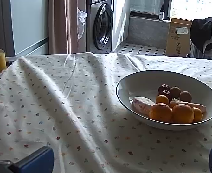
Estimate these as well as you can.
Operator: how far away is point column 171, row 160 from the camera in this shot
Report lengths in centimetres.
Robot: It's 33.9 centimetres away.
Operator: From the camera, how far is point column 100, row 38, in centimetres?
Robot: Depth: 210.5 centimetres.
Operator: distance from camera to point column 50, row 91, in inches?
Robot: Around 19.2 inches.
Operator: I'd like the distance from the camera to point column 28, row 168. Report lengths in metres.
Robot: Point column 28, row 168 sits about 0.105 metres away.
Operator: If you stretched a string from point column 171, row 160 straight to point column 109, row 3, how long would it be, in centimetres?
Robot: Close to 202.7 centimetres.
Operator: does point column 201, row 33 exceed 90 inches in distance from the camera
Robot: no
